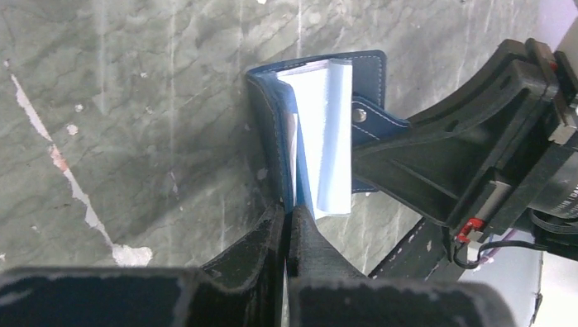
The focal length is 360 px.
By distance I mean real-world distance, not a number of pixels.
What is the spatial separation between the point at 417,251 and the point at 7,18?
34.2 cm

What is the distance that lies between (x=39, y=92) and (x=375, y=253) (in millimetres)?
255

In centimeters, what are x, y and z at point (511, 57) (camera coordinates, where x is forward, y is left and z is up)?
(17.4, -11.2, 5.4)

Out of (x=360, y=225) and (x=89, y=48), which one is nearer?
(x=89, y=48)

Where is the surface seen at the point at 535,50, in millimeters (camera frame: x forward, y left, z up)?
(172, -123, 57)

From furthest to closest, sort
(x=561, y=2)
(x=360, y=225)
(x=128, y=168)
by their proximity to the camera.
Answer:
(x=561, y=2) > (x=360, y=225) > (x=128, y=168)

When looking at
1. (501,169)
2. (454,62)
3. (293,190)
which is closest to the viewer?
(293,190)

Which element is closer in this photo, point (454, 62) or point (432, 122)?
point (432, 122)

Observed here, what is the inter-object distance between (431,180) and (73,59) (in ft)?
0.608

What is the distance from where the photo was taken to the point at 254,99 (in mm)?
195

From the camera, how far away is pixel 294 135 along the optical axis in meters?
0.137

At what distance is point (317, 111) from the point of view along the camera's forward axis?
177 mm

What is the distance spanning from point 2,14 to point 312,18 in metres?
0.147

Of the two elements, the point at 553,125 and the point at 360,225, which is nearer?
the point at 553,125

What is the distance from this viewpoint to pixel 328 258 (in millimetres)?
86

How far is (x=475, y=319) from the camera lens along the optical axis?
0.030 metres

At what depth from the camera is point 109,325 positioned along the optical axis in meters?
0.031

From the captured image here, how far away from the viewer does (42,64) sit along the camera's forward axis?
0.133m

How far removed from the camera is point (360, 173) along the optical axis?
223mm

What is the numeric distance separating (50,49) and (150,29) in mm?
39

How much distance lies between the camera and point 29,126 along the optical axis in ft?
0.437

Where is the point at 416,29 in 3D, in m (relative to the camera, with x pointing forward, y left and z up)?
(0.288, -0.105, 0.110)

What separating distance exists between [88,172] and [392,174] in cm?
16.0
